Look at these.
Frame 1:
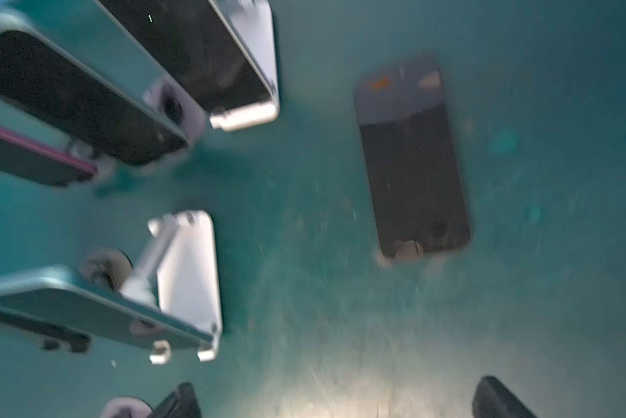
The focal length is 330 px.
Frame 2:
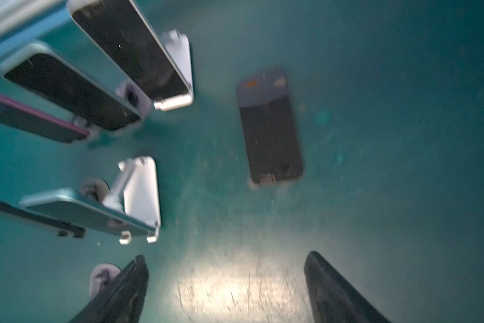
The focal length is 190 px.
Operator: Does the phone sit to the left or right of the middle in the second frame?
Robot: Left
